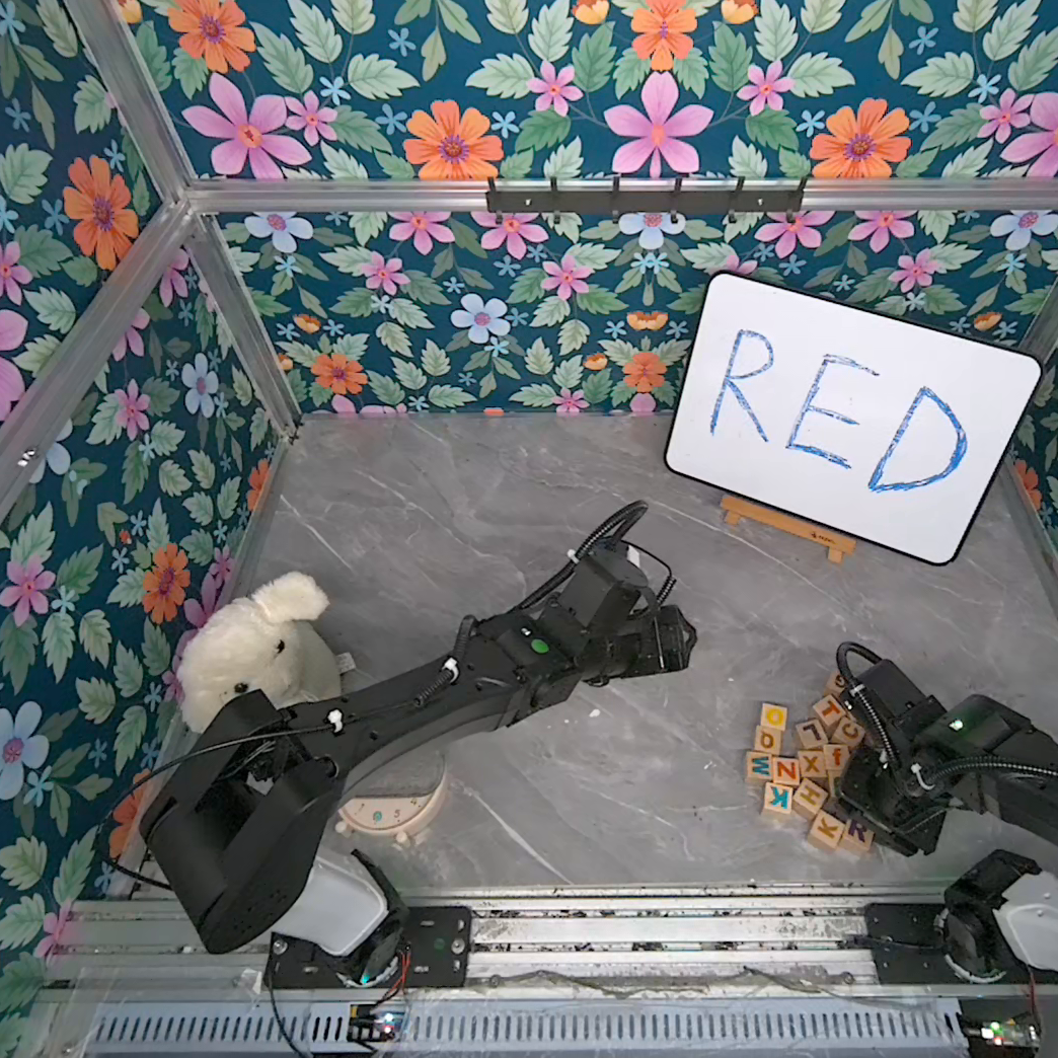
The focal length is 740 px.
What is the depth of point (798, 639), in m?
0.974
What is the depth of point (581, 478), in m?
1.151
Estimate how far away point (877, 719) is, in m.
0.689
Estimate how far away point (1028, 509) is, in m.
1.172
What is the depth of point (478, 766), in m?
0.877
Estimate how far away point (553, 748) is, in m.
0.887
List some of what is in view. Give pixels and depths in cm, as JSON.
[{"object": "white whiteboard with RED", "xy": [902, 457], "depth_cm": 95.1}]
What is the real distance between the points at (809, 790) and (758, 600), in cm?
26.4
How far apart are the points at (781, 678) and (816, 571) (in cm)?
17.4
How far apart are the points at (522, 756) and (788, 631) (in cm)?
37.9
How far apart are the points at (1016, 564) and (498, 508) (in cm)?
75.1
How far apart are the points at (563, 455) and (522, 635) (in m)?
0.580
